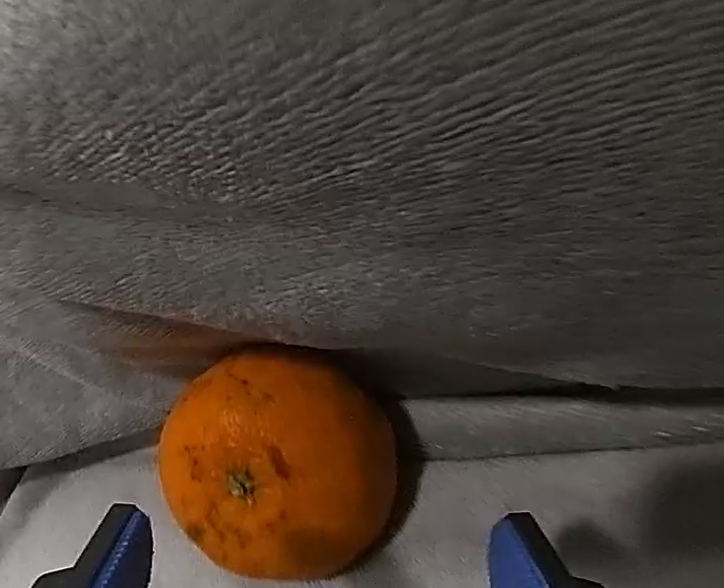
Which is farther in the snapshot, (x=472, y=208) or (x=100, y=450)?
(x=100, y=450)

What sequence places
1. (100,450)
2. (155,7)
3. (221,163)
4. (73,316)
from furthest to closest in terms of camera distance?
(100,450), (73,316), (221,163), (155,7)

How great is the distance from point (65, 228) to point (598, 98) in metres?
0.104

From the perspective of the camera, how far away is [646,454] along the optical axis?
5.99 inches

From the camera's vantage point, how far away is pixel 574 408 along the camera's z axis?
0.169m

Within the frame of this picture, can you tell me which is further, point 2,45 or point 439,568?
point 439,568

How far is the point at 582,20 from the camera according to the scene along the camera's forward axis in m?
0.061

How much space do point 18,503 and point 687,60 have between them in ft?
1.132

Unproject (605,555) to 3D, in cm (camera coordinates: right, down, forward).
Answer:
(6.7, 6.8, 14.3)

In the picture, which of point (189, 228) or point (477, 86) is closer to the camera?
point (477, 86)

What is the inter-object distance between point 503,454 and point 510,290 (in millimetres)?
83

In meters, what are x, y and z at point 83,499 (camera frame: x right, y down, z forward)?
(-0.136, 0.099, 0.261)

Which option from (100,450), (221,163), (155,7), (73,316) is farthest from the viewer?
(100,450)

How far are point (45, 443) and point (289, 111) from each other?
235mm

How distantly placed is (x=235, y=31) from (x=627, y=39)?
47mm

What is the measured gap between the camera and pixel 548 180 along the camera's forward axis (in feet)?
0.277

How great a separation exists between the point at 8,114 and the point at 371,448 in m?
0.129

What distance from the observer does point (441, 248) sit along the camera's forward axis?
4.07 inches

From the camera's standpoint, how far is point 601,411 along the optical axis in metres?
0.165

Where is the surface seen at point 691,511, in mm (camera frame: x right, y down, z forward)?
(89, 55, 137)

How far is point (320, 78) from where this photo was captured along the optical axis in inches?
2.96

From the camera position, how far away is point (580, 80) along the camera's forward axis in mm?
68

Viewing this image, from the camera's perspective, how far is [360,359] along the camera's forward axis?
0.173m
